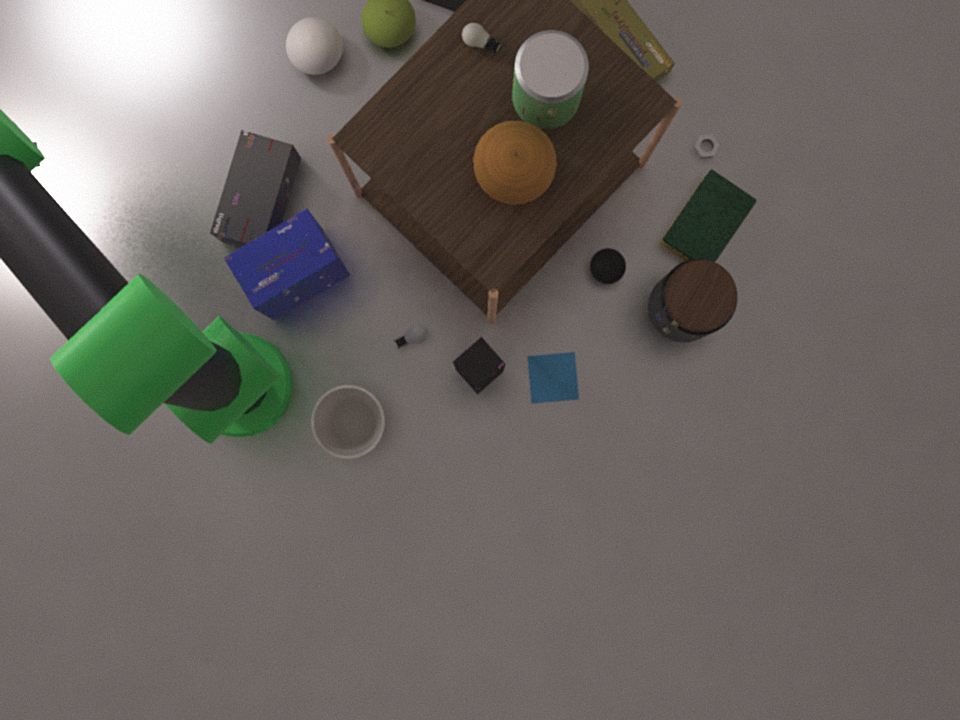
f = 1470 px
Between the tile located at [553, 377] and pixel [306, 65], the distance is 0.47m.
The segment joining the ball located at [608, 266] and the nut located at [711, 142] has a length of 0.20m.
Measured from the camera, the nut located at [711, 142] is 1.75m away.
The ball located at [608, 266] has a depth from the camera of 1.71m.
